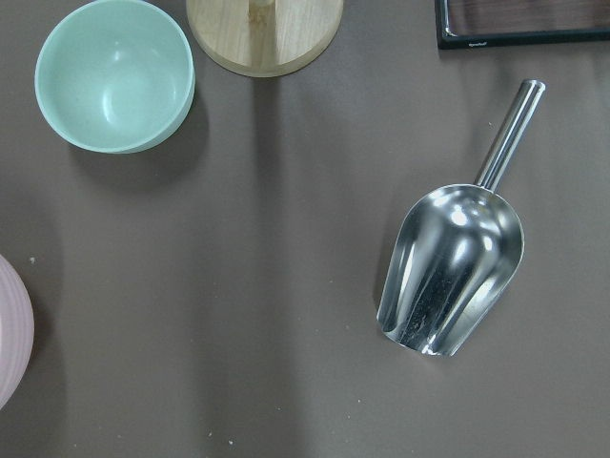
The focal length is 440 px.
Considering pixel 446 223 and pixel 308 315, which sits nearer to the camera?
pixel 446 223

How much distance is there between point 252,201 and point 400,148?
0.146 meters

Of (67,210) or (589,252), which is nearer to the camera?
(589,252)

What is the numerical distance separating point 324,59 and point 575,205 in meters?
0.264

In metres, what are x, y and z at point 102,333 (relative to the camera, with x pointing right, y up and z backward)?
(-0.187, -0.097, -0.404)

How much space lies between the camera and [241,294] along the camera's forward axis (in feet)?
1.316

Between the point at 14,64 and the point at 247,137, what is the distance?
246 mm

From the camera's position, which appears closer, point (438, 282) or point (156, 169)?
point (438, 282)

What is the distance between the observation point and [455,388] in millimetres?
385

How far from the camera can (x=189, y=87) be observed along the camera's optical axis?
1.189 feet

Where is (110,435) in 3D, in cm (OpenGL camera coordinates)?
(-17.6, -18.7, -39.5)

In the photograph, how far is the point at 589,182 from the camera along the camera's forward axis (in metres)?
0.395

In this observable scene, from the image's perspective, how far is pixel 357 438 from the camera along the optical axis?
385 mm

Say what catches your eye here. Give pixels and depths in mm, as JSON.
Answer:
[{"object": "metal scoop", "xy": [454, 277], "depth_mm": 367}]

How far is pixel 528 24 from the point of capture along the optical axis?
401mm

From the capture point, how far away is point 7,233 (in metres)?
0.417

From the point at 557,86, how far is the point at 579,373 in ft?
0.844

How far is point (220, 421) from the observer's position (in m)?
0.392
